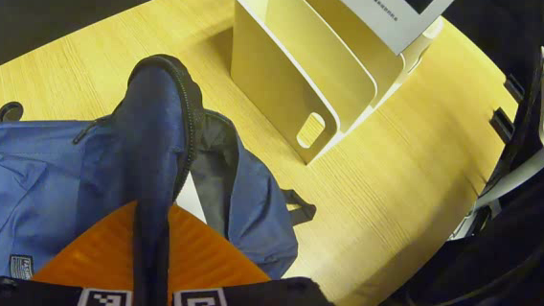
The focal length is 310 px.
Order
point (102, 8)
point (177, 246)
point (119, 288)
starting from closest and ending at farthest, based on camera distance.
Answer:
1. point (119, 288)
2. point (177, 246)
3. point (102, 8)

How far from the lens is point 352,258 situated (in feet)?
1.60

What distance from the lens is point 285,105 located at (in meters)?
0.43

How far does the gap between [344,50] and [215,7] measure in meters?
0.36

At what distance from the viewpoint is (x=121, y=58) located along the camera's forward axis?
1.619 ft

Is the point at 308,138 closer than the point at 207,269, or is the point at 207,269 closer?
the point at 207,269

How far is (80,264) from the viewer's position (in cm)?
8.5

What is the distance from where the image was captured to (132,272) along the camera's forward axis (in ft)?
0.29

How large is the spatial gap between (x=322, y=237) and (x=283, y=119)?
0.22 m

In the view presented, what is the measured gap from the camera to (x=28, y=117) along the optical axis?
0.42m

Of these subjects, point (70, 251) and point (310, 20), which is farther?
point (310, 20)

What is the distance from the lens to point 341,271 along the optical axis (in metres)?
0.48

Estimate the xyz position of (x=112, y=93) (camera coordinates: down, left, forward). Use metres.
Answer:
(-0.115, 0.277, 0.471)

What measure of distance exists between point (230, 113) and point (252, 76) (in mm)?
82

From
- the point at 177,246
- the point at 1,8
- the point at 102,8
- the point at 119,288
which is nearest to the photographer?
the point at 119,288

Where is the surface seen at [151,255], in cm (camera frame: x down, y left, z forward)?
(4.5, 4.0, 10.4)

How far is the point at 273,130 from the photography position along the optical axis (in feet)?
1.65

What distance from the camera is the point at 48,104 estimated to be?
435mm

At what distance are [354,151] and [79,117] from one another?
48.8 cm

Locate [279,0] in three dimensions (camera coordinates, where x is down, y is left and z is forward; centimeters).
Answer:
(-23.8, -2.6, 39.3)

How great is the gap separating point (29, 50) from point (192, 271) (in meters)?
0.63

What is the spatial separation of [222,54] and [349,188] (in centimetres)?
35.9

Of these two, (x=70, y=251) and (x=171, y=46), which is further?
(x=171, y=46)
